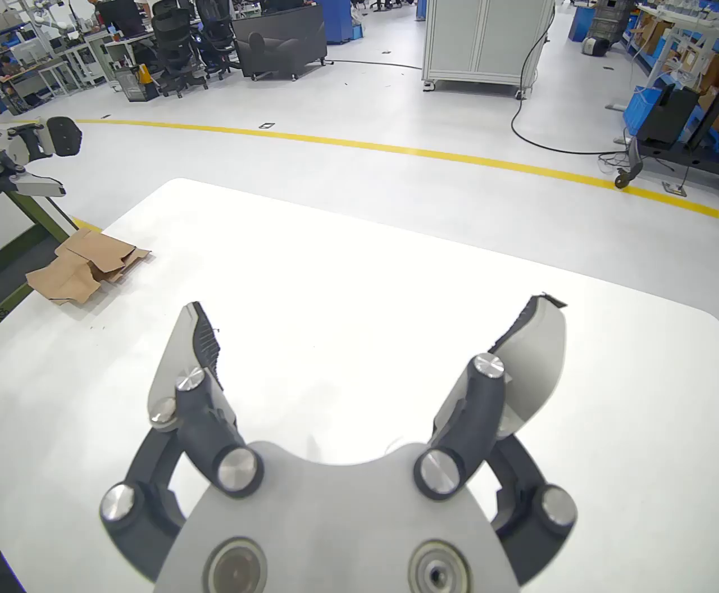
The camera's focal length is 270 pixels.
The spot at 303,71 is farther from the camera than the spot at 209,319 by 9.2 ft.
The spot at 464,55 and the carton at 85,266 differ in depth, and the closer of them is the carton at 85,266.
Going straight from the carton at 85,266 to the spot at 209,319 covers 0.8 ft.
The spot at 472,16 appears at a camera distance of 6.6 ft.
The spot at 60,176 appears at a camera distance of 6.8 ft.
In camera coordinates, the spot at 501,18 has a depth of 6.4 ft.
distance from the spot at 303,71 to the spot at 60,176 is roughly 8.9 ft
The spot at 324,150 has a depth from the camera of 6.3 ft.
